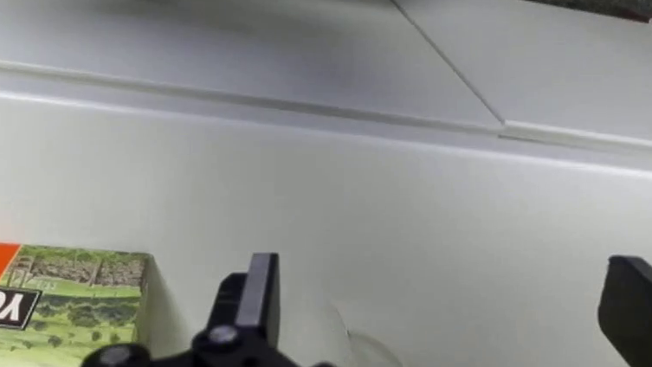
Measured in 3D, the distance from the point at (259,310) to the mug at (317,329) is 37.1 cm.
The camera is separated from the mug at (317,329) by 48.9 cm.
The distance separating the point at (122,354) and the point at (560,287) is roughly 46.8 cm.
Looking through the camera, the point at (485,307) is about 51.5 cm away.
